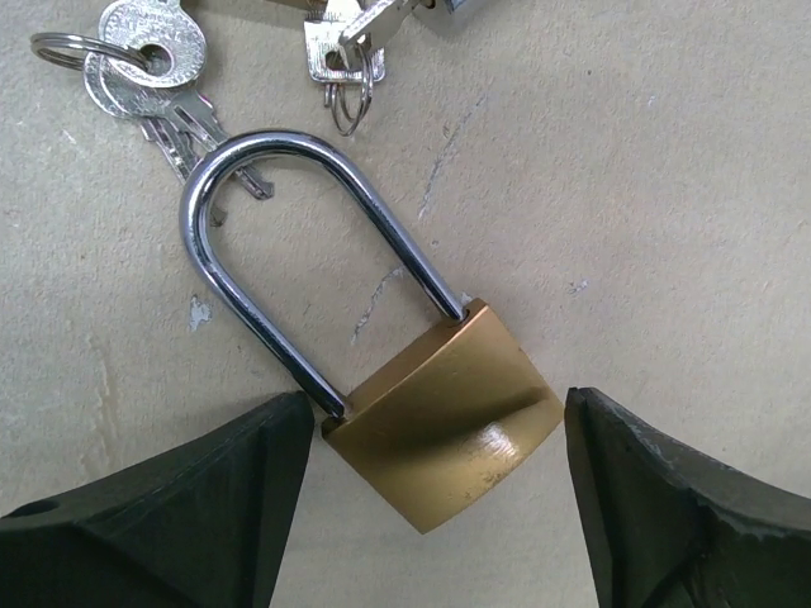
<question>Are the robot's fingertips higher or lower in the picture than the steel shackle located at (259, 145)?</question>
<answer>lower</answer>
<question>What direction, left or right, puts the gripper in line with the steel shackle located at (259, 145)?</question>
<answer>left</answer>
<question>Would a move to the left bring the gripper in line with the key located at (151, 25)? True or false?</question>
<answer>true</answer>
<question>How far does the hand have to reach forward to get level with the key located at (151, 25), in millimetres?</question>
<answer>38</answer>
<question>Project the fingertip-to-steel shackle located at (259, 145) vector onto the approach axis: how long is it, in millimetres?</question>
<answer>31</answer>
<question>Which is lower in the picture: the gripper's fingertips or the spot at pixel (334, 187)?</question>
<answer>the gripper's fingertips</answer>
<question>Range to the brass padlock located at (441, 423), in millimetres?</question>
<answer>150</answer>
